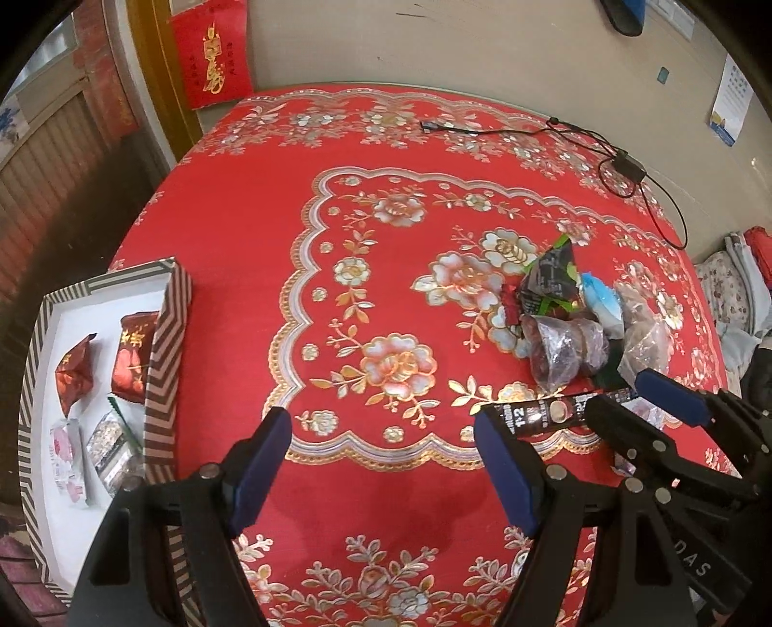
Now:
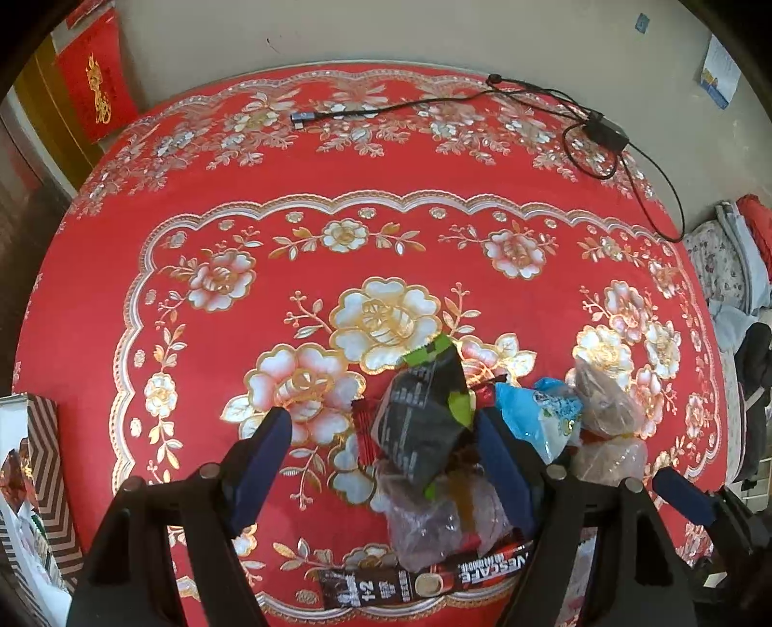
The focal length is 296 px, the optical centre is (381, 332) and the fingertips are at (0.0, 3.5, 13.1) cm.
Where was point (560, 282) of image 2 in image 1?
[600, 253]
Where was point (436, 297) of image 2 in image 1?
[535, 244]
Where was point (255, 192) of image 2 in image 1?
[411, 165]
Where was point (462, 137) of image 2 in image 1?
[534, 160]
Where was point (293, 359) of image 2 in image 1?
[461, 260]
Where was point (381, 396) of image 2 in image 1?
[516, 285]
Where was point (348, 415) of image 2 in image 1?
[497, 295]
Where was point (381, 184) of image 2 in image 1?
[493, 179]
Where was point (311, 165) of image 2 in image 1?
[445, 158]
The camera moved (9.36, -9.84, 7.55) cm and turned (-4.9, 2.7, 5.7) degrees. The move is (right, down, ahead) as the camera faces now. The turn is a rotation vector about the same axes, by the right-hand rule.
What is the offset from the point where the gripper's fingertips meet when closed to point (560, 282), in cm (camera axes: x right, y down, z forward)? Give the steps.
Match in image 1: (600, 253)
Lens distortion: too large to triangulate
Depth ≈ 18.1 cm
Right of the camera ≈ 12.7 cm
Down from the camera ≈ -3.5 cm
Offset = (right, down, depth) - fingertips = (12.7, -3.5, 18.1) - (0.0, 3.5, 13.1) = (12.7, -7.0, 5.0) cm
Between the fingers? no
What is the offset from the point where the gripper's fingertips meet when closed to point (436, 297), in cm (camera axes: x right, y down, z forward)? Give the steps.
Match in image 1: (535, 244)
Lens distortion: too large to triangulate
Depth ≈ 17.0 cm
Right of the camera = (x - centre x) × depth / focal length = (436 - 381) × 17.0 / 296 = 3.2 cm
Down from the camera = (y - centre y) × depth / focal length = (297 - 332) × 17.0 / 296 = -2.0 cm
Offset = (right, down, depth) - fingertips = (3.2, -2.0, 17.0) - (0.0, 3.5, 13.1) = (3.2, -5.5, 3.9) cm
Between the fingers? no
